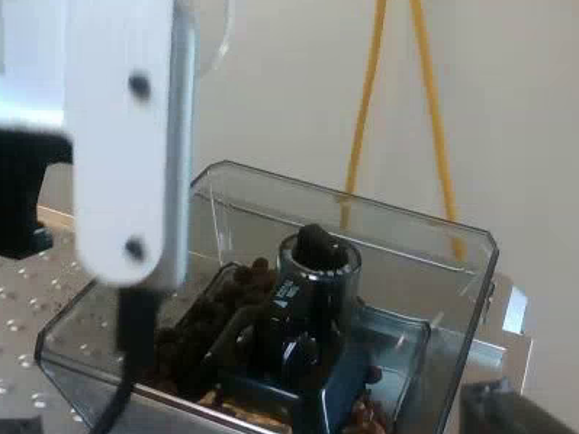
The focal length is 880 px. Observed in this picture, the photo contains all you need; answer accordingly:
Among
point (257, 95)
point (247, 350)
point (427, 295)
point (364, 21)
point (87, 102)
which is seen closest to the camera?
point (87, 102)

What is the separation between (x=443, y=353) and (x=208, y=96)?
89.1 centimetres

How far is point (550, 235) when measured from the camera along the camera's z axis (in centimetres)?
111.7

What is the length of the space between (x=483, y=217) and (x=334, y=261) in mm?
808

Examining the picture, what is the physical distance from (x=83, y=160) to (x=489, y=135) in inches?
35.83

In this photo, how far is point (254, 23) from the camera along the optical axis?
1.12 metres

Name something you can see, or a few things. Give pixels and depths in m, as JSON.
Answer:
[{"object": "hopper", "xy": [427, 264], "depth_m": 0.393}]

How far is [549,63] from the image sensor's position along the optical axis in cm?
102.9

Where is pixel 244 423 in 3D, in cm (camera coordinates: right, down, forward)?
(-1.4, 6.3, 26.9)

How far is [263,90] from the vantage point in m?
1.16

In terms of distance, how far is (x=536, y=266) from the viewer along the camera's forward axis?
113.9 centimetres

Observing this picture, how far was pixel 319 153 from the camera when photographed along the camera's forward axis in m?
1.17

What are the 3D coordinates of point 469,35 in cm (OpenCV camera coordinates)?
(20.3, -20.6, 104.1)

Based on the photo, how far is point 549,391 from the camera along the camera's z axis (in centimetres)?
119.9

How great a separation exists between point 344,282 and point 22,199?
5.15 inches

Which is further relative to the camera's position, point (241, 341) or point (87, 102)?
point (241, 341)

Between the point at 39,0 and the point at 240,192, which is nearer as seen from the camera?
the point at 39,0

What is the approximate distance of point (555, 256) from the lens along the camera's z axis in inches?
44.33
